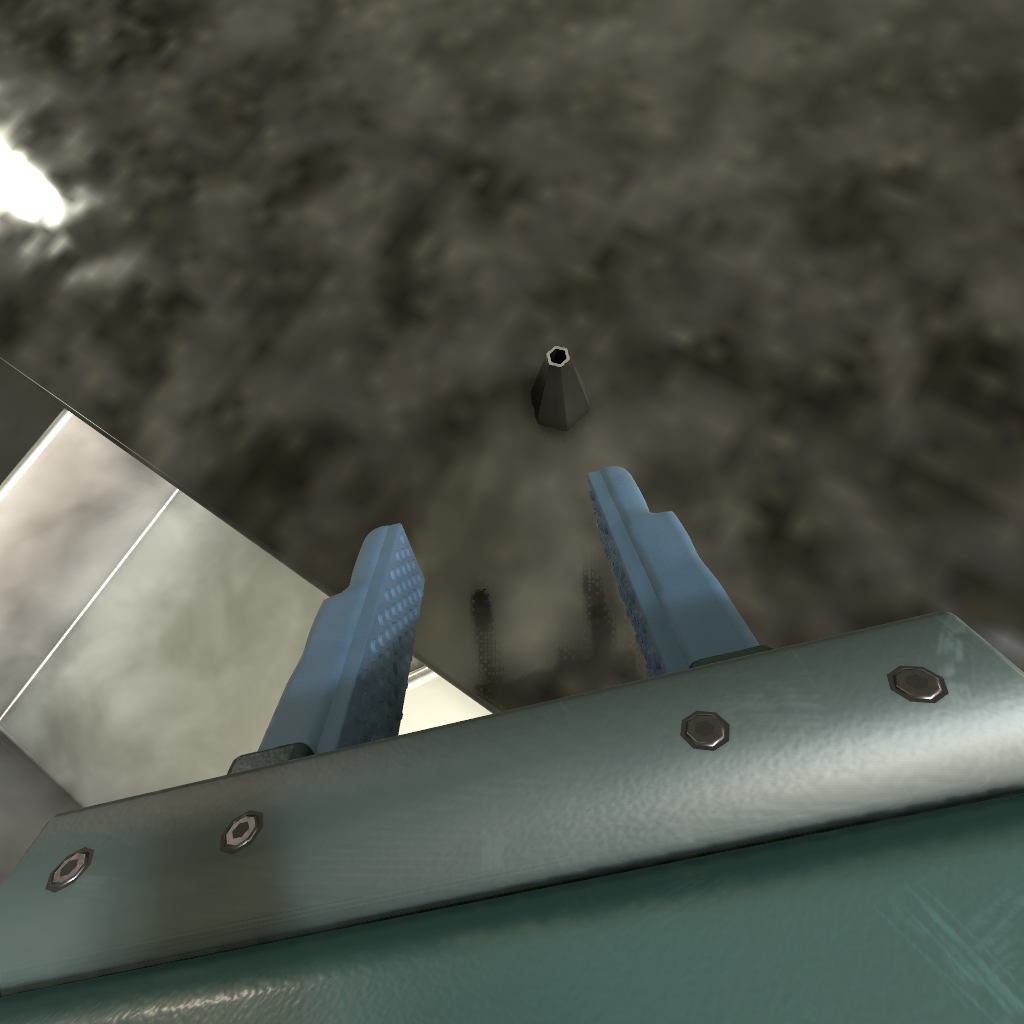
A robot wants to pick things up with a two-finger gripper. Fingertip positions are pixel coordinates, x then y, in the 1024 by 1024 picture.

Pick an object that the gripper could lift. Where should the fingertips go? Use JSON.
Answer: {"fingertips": [[505, 405], [610, 398]]}

